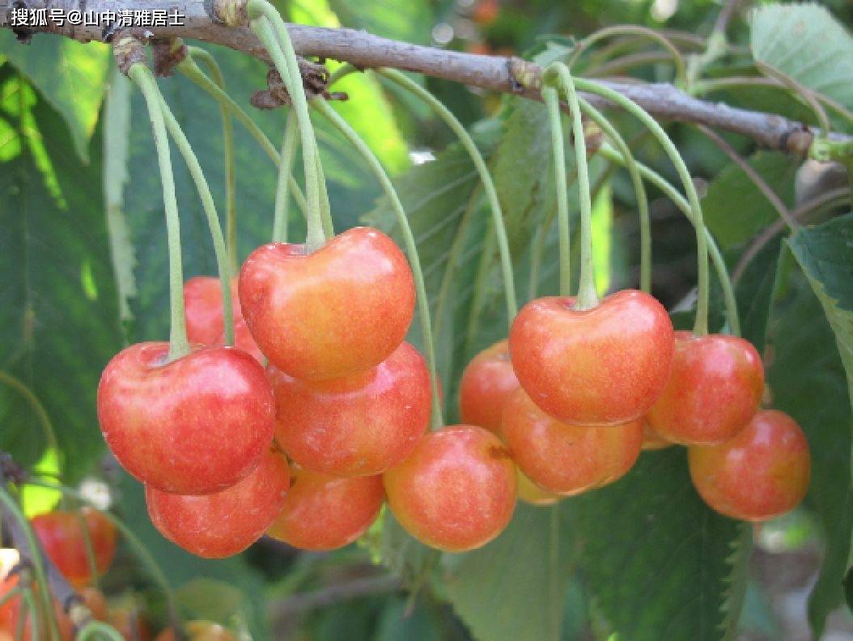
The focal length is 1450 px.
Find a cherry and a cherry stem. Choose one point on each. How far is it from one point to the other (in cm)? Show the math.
Cherry: pixel (187, 416), depth ≈ 18.5 cm
Cherry stem: pixel (406, 237), depth ≈ 21.0 cm
Gap across the image ≈ 3.7 cm
Depth gap = 21.0 - 18.5 = 2.5 cm
Straight-line distance = sqrt(gap across the image^2 + depth gap^2) = sqrt(3.7^2 + 2.5^2) = 4.5 cm
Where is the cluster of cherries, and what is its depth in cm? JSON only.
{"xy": [379, 412], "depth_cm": 19.9}
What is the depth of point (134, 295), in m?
0.275
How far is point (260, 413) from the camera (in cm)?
18.8
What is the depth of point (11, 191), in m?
0.299
